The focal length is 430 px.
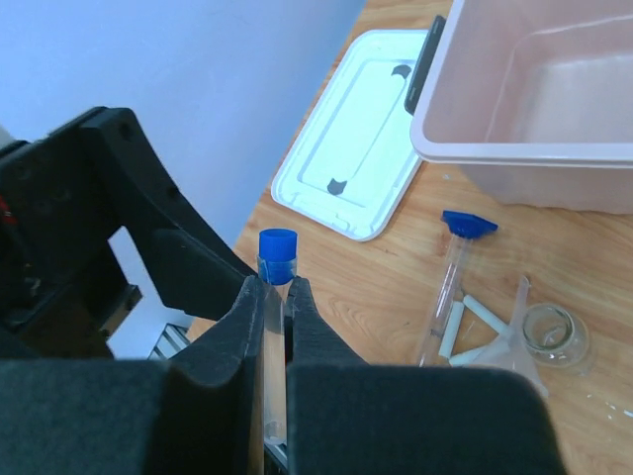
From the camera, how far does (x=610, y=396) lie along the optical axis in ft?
1.084

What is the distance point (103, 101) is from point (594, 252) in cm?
56.7

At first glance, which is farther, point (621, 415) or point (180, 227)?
point (621, 415)

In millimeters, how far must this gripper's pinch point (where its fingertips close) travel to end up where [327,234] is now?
415

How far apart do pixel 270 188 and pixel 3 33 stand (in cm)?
38.2

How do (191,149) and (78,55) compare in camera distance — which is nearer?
(78,55)

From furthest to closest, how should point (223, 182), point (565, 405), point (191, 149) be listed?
point (223, 182) → point (191, 149) → point (565, 405)

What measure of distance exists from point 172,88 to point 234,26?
13.4 cm

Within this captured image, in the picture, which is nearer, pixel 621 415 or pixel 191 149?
pixel 621 415

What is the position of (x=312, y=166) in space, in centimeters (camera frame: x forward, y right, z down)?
(62.6, -0.7, -10.4)

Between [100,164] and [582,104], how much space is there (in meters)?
0.441

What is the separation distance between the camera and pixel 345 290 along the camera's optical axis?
1.684 feet

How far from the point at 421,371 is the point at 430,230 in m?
0.456

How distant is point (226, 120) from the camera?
2.145 feet

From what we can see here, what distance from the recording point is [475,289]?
1.381 ft

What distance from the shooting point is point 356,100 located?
0.622 metres

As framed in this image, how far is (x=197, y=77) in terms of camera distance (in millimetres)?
602

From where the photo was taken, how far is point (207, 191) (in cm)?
67.0

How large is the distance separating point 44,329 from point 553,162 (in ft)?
0.962

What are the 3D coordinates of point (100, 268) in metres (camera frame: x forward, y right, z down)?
(0.196, -0.102, 0.015)

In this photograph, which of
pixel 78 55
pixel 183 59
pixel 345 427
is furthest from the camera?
pixel 183 59

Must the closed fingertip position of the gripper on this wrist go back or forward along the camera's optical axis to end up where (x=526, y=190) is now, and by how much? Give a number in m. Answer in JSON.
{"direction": "forward", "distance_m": 0.221}

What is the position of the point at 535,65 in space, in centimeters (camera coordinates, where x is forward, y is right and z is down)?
(45.7, 23.2, -18.2)

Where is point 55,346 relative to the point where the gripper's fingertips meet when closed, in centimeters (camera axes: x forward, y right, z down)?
(1.1, -8.9, 2.4)

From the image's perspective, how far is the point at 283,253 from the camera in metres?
0.137

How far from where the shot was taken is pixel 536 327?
0.307m

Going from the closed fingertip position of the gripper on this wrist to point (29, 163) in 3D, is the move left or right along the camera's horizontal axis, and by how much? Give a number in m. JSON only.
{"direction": "left", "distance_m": 0.088}
